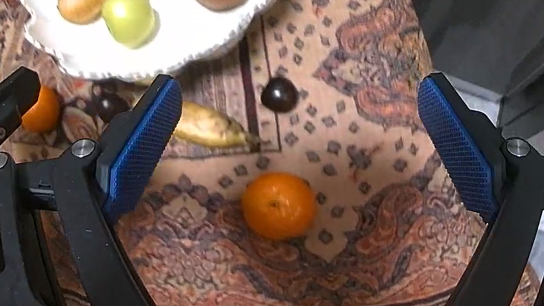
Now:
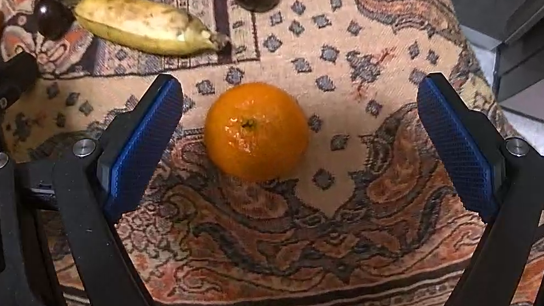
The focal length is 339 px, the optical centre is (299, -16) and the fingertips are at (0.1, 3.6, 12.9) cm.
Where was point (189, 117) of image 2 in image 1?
[228, 191]
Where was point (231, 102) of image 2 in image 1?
[260, 182]
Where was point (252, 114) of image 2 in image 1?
[275, 191]
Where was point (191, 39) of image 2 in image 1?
[231, 138]
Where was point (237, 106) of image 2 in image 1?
[265, 185]
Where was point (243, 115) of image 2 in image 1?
[269, 191]
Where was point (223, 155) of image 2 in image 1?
[254, 218]
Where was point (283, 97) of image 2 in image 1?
[298, 179]
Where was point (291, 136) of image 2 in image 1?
[303, 207]
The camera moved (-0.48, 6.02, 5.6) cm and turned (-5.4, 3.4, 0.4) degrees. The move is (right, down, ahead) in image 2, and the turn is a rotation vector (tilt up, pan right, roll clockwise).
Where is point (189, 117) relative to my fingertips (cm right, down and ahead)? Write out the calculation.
Match in image 1: (228, 191)
Lens distortion: too large to triangulate
Depth by eye ≈ 16.4 cm
Right of the camera ≈ -5.9 cm
Down from the camera ≈ 7.1 cm
Offset = (right, down, depth) - fingertips = (-5.9, 7.1, 16.4) - (0.1, 3.6, 12.9) = (-6.0, 3.5, 3.5) cm
Between the fingers? no
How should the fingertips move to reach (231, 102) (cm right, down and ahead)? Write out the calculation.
Match in image 1: (260, 182)
Lens distortion: too large to triangulate
Depth by eye ≈ 14.0 cm
Right of the camera ≈ -2.9 cm
Down from the camera ≈ 5.2 cm
Offset = (right, down, depth) - fingertips = (-2.9, 5.2, 14.0) - (0.1, 3.6, 12.9) = (-3.0, 1.6, 1.1) cm
Between the fingers? maybe
